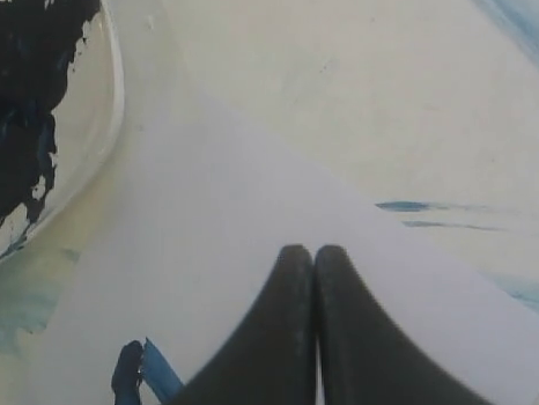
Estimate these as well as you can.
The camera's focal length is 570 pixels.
### Gripper pointing at the paper located at [214, 197] with under 1.3 inches of offset from its axis? Reply YES or NO.
NO

### What forward distance along the gripper's axis separates the fingertips from the paper located at [214, 197], in inches?
5.0 inches

